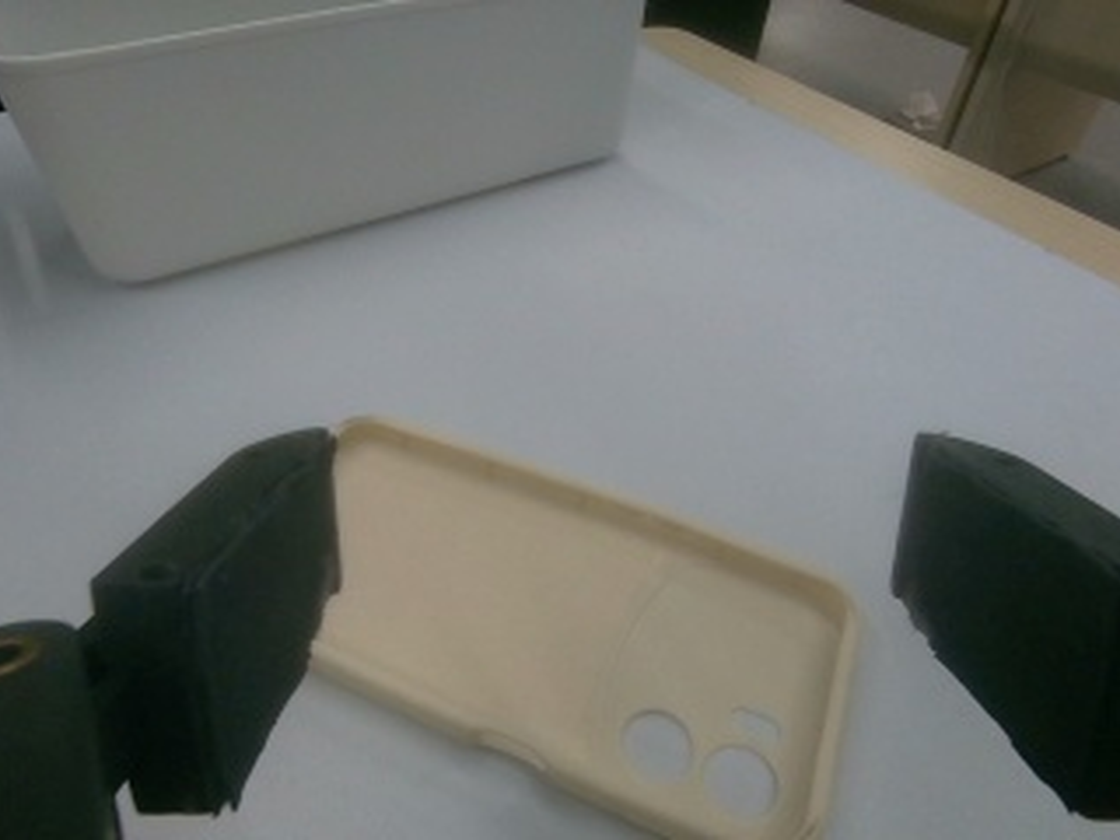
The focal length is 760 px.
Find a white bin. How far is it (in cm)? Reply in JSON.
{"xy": [236, 124], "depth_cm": 28.9}
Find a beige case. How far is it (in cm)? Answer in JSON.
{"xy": [589, 638], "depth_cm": 20.6}
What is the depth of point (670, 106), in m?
0.455
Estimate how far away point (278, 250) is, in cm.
33.6
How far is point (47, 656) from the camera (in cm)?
6.0
